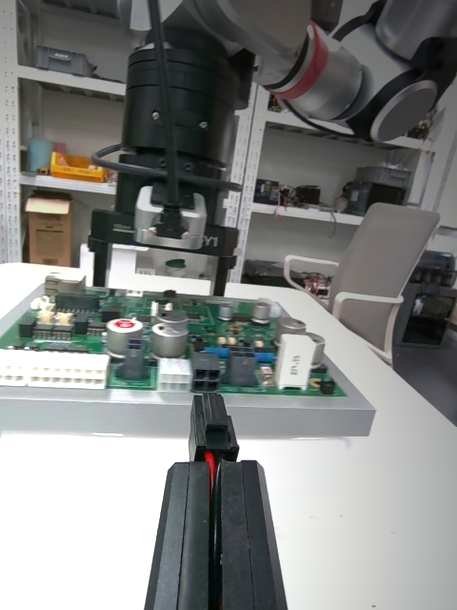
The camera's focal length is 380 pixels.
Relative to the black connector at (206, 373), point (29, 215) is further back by 211.6 centimeters.
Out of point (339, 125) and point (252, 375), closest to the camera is point (252, 375).
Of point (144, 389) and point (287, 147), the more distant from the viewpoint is point (287, 147).
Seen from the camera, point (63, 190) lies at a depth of 241.1 centimeters.
